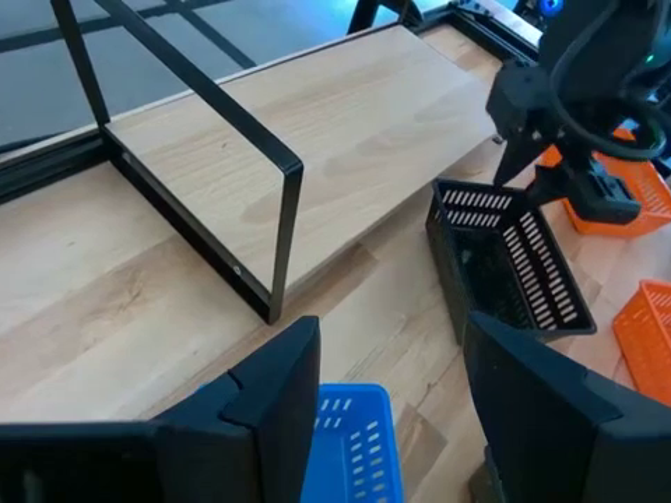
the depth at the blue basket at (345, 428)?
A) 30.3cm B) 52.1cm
A
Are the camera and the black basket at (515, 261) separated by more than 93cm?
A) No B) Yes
A
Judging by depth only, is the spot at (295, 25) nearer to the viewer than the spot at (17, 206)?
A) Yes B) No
B
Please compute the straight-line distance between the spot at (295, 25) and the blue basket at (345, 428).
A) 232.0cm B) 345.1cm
A
